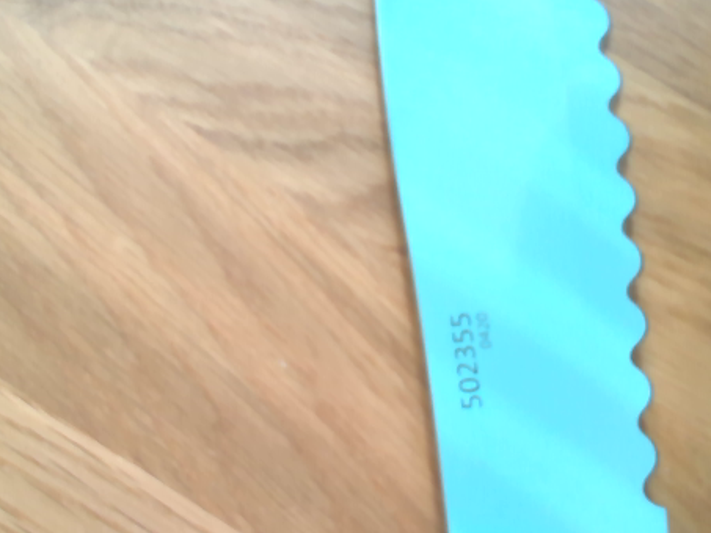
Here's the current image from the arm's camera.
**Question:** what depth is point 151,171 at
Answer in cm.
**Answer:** 15.1 cm

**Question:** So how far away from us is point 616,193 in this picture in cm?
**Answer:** 15.2 cm

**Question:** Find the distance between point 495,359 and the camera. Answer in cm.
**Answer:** 14.5 cm

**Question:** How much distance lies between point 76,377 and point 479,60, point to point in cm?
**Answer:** 8.1 cm

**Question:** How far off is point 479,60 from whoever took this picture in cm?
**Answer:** 15.3 cm

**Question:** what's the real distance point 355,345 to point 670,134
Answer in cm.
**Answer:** 6.1 cm

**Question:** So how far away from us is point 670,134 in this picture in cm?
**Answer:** 15.7 cm

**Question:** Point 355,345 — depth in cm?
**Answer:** 14.9 cm

